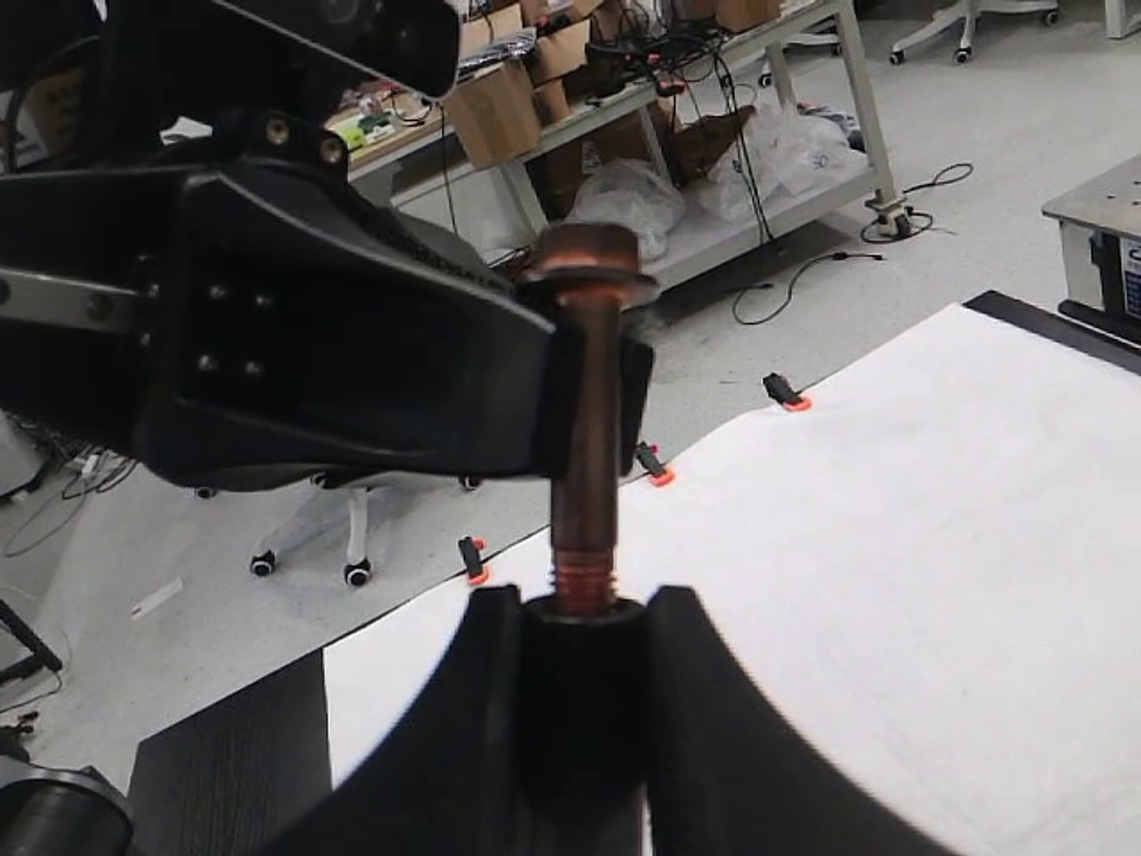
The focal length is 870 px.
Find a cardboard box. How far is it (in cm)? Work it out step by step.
Pixel: (492, 116)
Endpoints: (478, 74), (511, 158)
Size in the image = sqrt((511 - 478)^2 + (158 - 74)^2) = 90 px
True size: about 21.7 cm
Depth = focal length * true size / size in the image = 870 * 21.7 / 90 = 209.8 cm
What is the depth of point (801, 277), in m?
2.633
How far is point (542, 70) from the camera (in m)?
2.326
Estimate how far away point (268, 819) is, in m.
0.581
